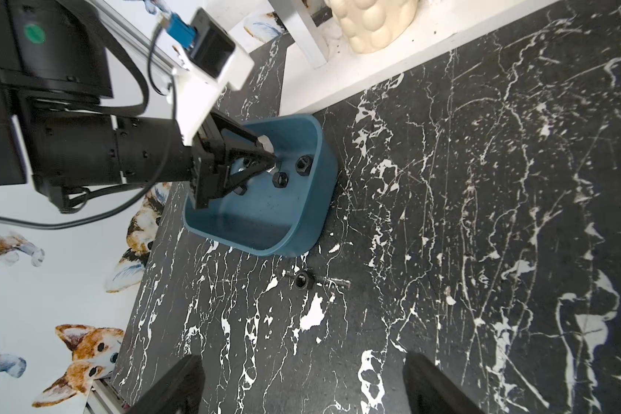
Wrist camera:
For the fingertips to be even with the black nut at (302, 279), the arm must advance 17.9 cm.
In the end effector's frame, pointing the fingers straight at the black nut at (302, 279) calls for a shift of 0.4 cm left and 10.3 cm down.
